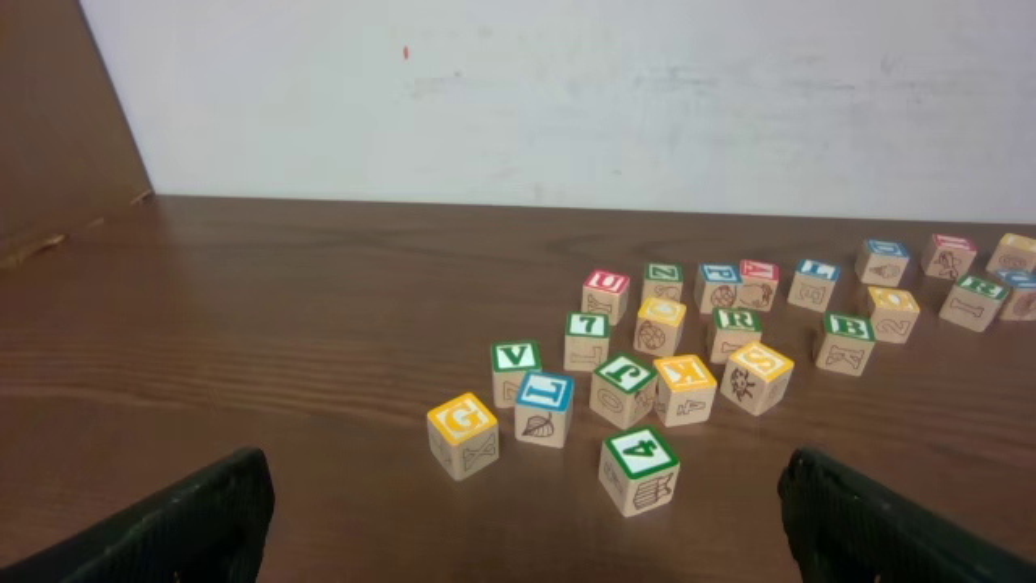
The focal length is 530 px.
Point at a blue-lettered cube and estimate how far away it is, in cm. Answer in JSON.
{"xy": [544, 395], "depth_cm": 30.5}
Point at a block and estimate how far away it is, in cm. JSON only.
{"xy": [638, 470], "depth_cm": 26.1}
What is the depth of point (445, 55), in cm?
54.9
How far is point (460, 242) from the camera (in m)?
0.54
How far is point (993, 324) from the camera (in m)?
0.41
